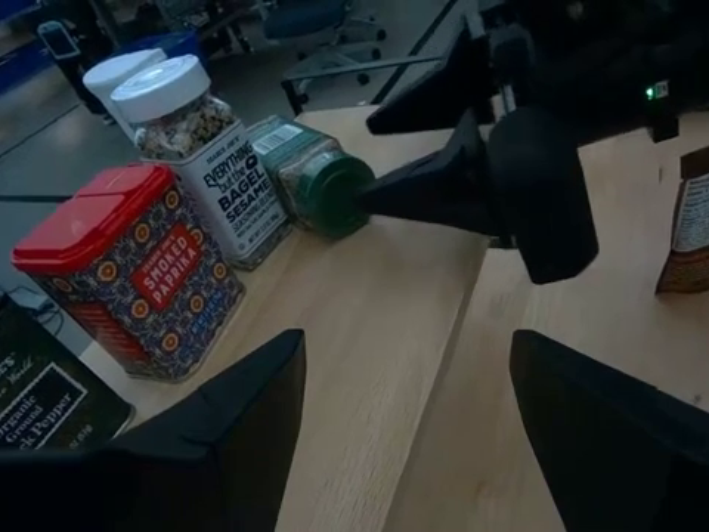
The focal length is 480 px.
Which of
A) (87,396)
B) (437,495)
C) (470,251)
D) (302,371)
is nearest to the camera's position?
(302,371)

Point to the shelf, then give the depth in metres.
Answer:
(378, 355), 0.202 metres

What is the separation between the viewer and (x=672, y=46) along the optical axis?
181 mm

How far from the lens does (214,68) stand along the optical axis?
13.373 ft

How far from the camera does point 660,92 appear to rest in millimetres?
190

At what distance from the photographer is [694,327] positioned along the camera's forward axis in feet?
1.05

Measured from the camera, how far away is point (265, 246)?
0.27 metres

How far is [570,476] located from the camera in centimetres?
8.1

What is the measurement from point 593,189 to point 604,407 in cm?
43.9

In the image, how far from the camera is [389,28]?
3.52 meters

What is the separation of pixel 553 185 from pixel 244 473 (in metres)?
0.13

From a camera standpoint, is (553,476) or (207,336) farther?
(207,336)

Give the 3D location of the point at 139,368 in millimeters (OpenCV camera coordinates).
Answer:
(-100, 48, 223)

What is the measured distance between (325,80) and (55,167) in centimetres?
200.6

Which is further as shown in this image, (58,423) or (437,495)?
(437,495)

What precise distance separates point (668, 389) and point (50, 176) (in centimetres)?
383.4

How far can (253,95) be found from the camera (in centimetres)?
333.4

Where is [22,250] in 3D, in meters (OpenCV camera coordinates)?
(-0.129, -0.006, 0.187)
